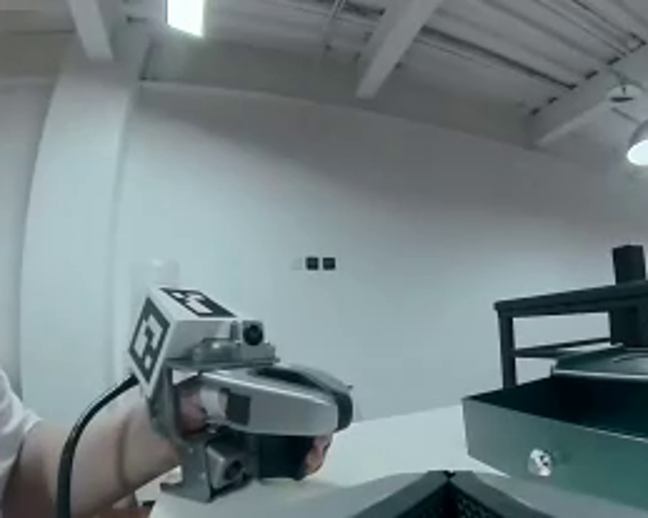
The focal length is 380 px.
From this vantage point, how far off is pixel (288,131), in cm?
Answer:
It's about 293.6 cm away.
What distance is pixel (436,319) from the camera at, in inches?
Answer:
113.6 in from the camera.
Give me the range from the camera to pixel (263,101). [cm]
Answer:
Around 293.5 cm.
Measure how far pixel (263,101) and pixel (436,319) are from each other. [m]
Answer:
It's about 2.173 m.
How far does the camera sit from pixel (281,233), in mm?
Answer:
Roughly 2806 mm from the viewpoint.
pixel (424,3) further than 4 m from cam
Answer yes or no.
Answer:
No
